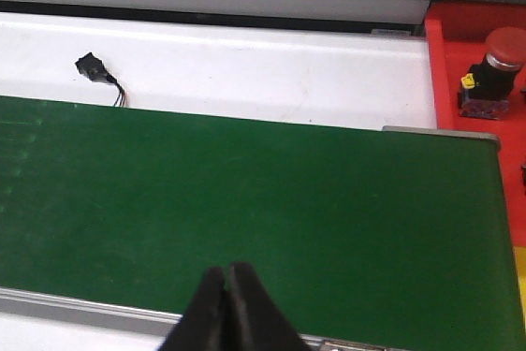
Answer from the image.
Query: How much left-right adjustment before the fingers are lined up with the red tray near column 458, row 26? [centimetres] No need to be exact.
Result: Right by 22 cm.
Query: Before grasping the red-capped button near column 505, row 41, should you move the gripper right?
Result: Yes.
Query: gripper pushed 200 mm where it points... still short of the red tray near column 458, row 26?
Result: Yes.
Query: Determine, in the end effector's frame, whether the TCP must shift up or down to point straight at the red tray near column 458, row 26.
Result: Up.
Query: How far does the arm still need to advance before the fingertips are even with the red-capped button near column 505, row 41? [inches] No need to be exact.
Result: 10 in.
